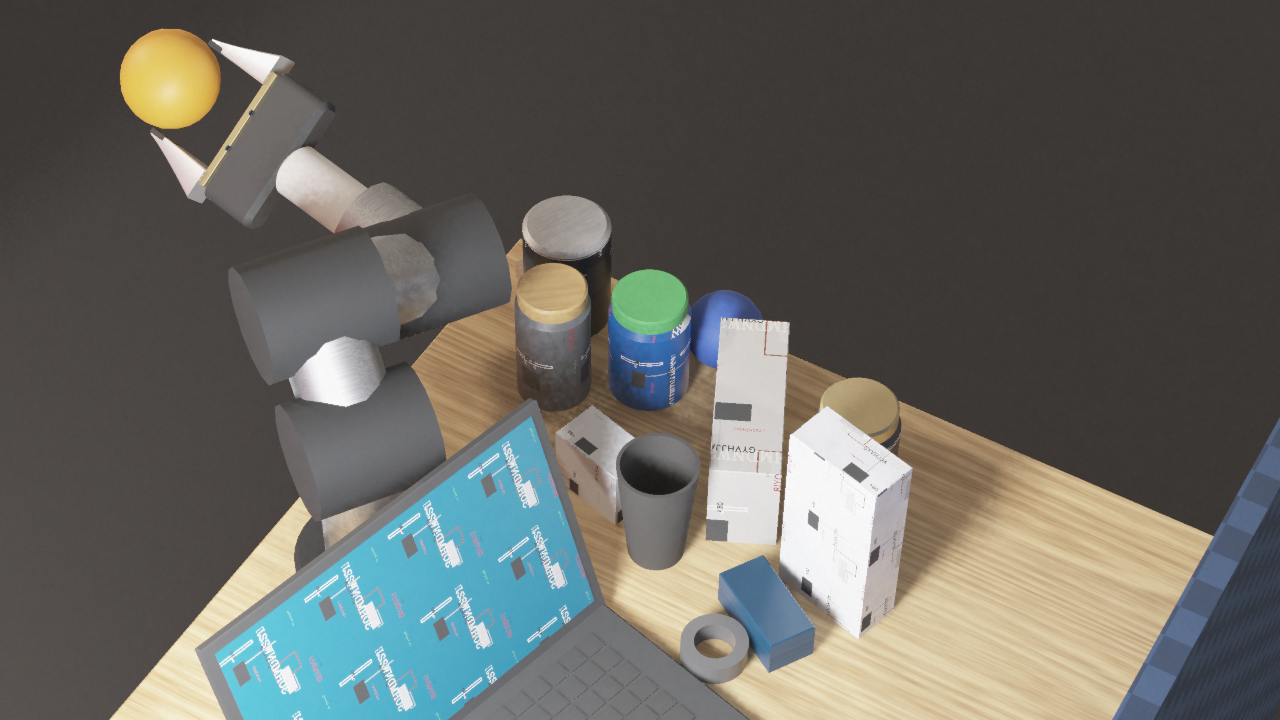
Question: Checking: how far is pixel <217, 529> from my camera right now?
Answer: 3.14 meters

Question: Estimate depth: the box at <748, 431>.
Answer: 2.13 meters

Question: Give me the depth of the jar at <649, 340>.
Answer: 2.18 meters

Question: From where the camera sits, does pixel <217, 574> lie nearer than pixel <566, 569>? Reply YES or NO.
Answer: NO

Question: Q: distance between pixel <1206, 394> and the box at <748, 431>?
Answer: 1.32 meters

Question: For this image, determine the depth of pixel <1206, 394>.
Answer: 3.30 meters

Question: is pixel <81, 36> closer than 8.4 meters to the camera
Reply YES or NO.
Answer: YES

